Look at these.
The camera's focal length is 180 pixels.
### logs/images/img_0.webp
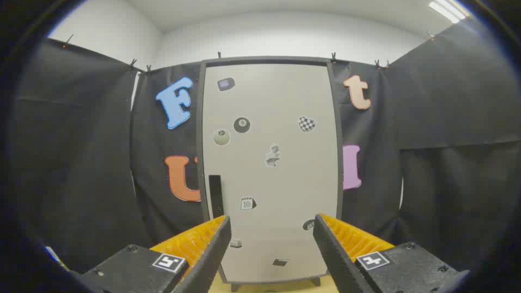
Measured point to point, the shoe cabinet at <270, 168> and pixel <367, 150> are 89.9 centimetres apart.
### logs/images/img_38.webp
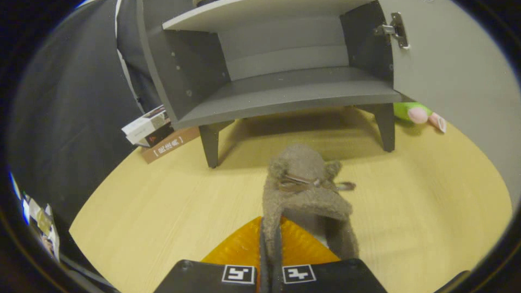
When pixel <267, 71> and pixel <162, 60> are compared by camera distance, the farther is pixel <267, 71>.
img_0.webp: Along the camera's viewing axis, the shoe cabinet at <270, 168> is 42.5 centimetres out.
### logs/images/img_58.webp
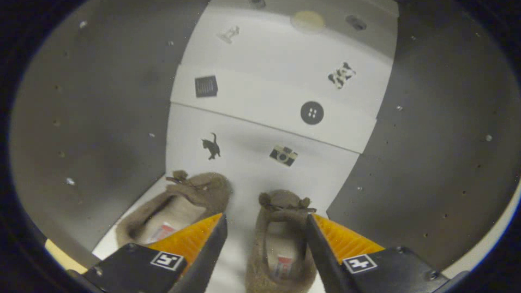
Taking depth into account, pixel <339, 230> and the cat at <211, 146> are 23.6 centimetres apart.
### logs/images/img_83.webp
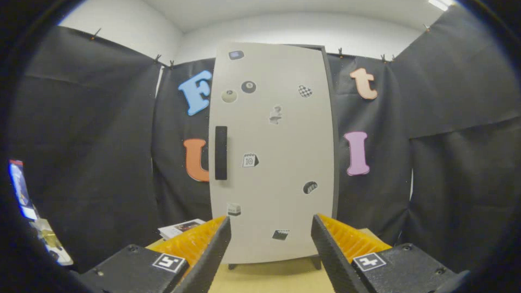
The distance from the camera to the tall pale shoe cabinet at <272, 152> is 48.6 centimetres.
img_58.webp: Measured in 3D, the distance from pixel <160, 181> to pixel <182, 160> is 6.6 centimetres.
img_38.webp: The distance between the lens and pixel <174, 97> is 22.9 centimetres.
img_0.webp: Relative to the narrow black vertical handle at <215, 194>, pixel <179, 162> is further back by 51.9 centimetres.
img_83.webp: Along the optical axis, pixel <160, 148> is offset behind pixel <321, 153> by 62.7 centimetres.
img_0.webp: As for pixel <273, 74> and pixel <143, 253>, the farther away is pixel <273, 74>.
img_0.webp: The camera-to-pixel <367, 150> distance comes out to 100.9 centimetres.
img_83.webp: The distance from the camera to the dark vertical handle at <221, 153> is 45.5 centimetres.
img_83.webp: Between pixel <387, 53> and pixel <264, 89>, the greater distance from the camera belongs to pixel <387, 53>.
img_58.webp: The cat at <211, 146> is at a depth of 28.3 centimetres.
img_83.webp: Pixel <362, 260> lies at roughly 6.1 centimetres from the camera.
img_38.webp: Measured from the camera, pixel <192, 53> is 26.9 centimetres away.
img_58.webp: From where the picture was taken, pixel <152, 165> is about 25.5 centimetres away.
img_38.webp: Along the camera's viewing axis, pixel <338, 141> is 31.0 centimetres out.
